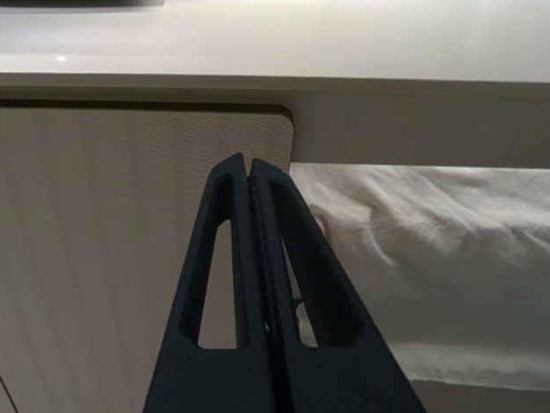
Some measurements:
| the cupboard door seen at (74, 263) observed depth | 25.9 inches |
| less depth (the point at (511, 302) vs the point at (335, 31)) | the point at (335, 31) |
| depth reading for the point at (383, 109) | 21.3 inches |
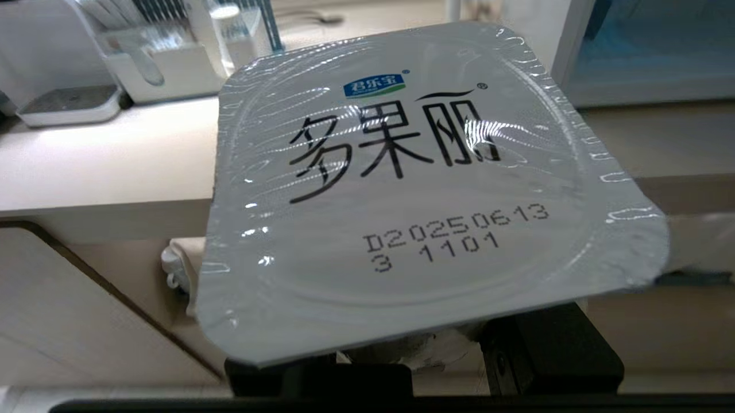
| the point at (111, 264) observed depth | 30.2 inches |
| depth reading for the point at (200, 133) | 25.9 inches |
